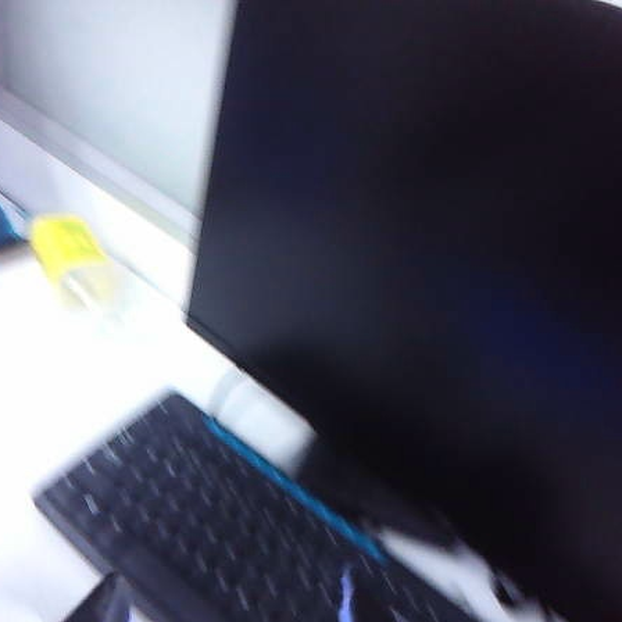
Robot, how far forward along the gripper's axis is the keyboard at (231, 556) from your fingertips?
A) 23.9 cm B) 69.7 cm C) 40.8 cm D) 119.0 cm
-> A
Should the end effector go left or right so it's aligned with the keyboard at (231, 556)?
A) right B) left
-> B
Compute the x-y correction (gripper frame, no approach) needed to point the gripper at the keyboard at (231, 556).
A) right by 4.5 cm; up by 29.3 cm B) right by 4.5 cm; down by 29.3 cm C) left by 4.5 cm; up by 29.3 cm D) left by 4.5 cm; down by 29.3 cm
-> D
